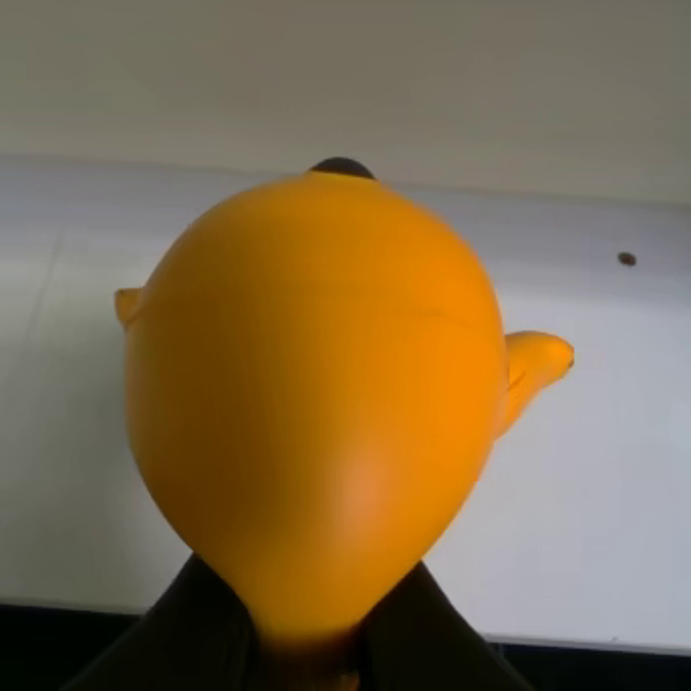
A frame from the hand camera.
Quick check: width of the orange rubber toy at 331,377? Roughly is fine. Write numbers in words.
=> forty-nine millimetres
